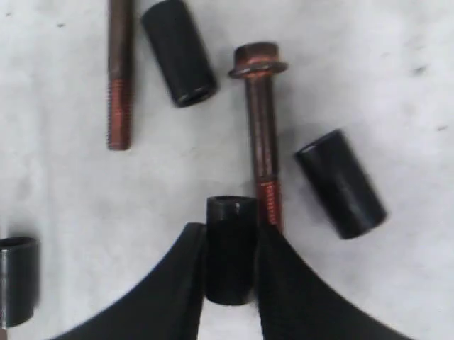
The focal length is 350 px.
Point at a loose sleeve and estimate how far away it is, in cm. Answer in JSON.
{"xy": [340, 184], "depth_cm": 11.8}
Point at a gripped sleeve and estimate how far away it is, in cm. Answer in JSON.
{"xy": [230, 248], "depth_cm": 11.2}
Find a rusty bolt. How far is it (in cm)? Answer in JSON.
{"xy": [262, 135], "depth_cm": 12.8}
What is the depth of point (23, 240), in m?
0.154
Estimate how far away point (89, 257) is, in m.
0.154
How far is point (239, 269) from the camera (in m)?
0.112
